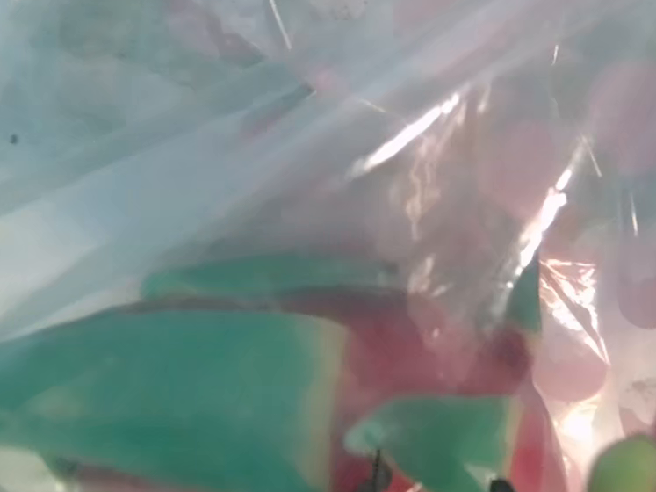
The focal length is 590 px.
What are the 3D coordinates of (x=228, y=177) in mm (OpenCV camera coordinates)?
(-24, -18, 158)

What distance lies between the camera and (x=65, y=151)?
0.496ft

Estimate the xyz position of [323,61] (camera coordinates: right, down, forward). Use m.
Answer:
(0.000, -0.045, 0.148)

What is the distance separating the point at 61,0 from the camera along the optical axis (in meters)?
0.138

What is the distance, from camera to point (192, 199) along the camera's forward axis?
0.159 m

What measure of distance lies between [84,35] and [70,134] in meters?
0.023

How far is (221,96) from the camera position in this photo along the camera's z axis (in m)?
0.149

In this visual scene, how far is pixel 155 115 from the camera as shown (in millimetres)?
150

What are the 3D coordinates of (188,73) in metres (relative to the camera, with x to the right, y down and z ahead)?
(-0.032, -0.040, 0.146)

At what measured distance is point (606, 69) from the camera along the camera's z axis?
6.25 inches

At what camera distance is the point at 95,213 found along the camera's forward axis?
15.8cm

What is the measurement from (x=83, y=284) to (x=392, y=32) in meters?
0.100

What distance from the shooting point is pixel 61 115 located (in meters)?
0.148

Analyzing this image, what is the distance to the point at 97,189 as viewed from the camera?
156mm
